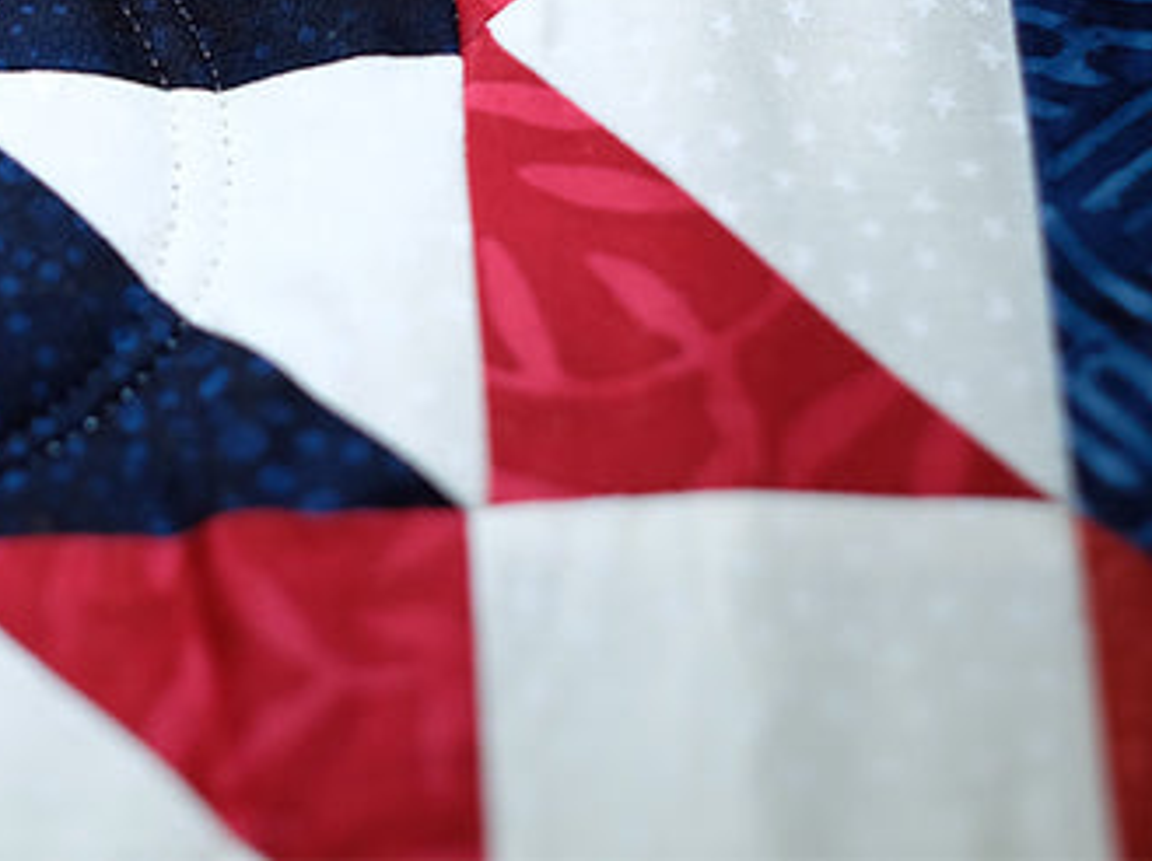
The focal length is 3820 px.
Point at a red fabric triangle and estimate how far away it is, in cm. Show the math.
Pixel: (663, 334)
Endpoints: (474, 194), (1034, 495)
Apparent span = √((1034 - 474)² + (495 - 194)²) = 636 px
True span ≈ 5.2 cm
Distance from the camera = focal length · true span / apparent span = 3820 · 5.2 / 636 = 31.2 cm
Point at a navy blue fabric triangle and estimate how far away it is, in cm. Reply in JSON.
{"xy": [89, 379], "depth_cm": 31.6}
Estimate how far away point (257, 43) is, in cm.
32.9
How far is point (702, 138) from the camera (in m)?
0.32
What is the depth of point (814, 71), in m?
0.33
